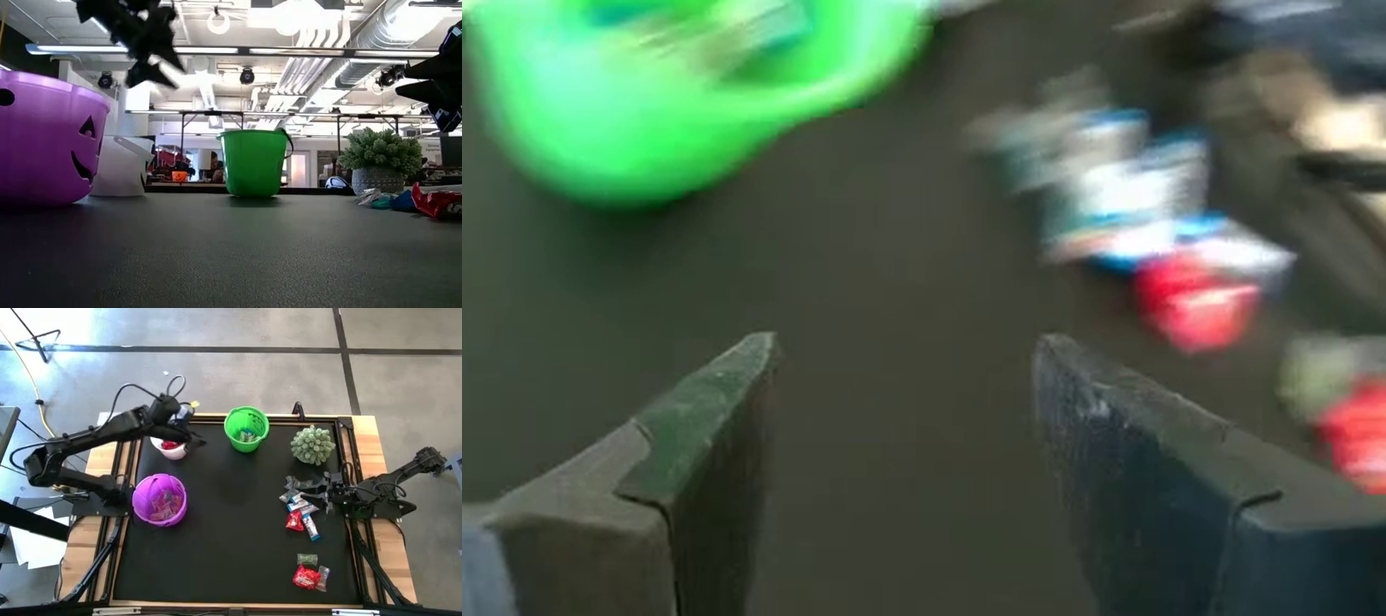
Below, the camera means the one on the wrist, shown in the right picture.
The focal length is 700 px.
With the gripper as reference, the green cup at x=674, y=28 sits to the left.
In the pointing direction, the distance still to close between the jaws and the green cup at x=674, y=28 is 27 cm.
